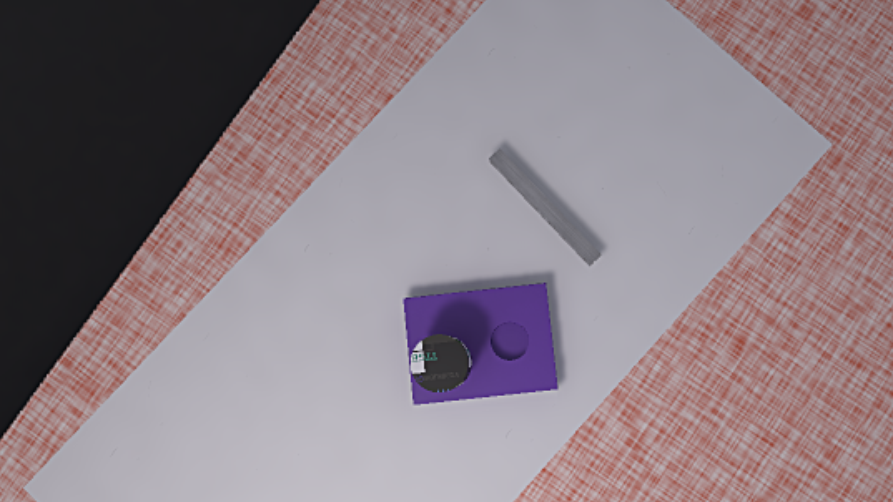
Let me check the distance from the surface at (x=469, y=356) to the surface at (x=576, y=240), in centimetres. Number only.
13.2
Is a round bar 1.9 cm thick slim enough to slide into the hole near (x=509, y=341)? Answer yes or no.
yes
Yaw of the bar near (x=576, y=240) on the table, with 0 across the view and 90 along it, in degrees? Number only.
47
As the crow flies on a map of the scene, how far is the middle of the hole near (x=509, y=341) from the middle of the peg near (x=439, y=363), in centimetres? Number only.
5.6
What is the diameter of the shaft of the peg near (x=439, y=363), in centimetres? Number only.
4.4
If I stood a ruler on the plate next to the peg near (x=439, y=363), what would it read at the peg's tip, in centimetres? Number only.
5.4
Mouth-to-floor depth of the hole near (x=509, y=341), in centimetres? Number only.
1.1
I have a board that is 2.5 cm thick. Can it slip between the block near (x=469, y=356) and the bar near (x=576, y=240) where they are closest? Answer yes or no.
yes
